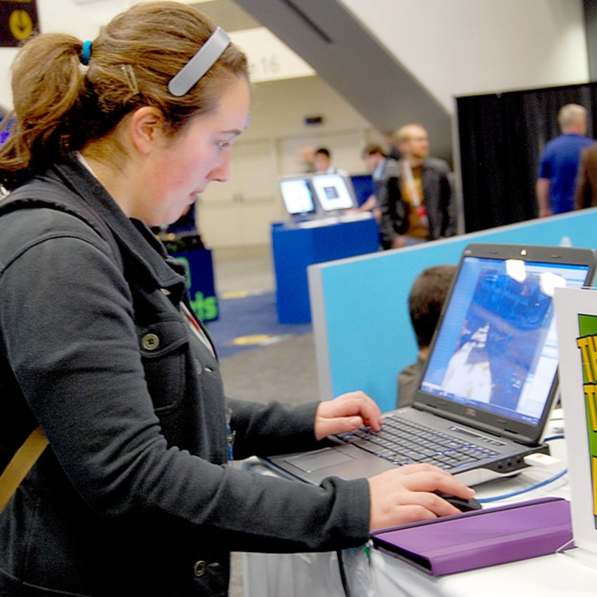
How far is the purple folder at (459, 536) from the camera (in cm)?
99.2
